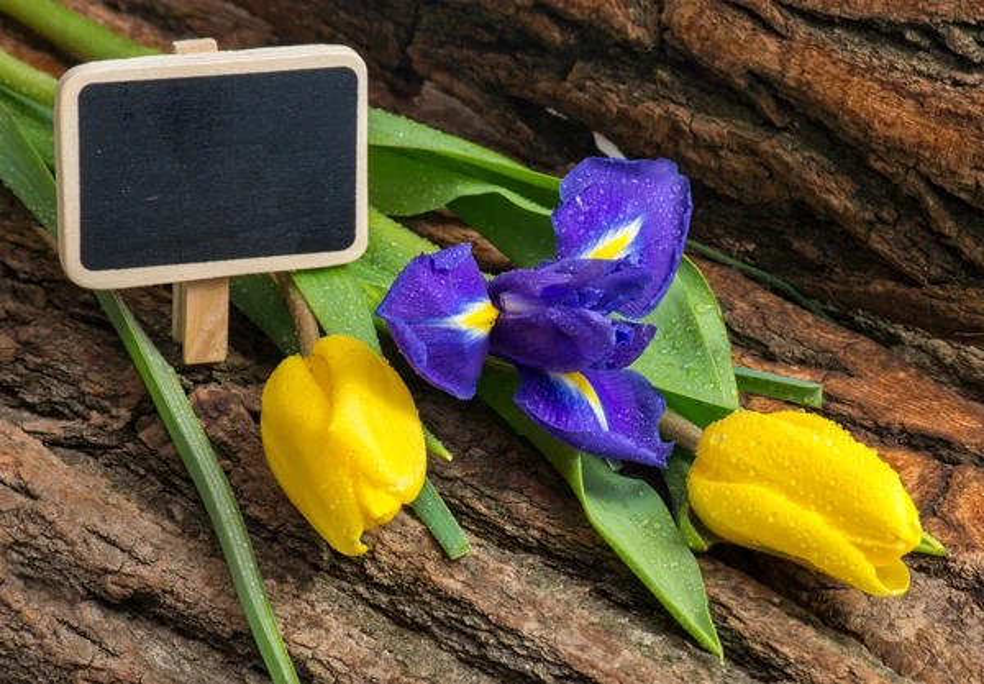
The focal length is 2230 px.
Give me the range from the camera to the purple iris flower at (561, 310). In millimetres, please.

540 mm.

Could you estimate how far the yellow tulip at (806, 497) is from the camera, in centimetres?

53.1 cm.

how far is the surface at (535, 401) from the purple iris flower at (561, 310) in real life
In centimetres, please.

2.7 cm.

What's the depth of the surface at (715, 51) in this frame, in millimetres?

661 mm.

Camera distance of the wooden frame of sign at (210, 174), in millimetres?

560 mm.

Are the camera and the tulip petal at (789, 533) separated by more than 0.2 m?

Yes.

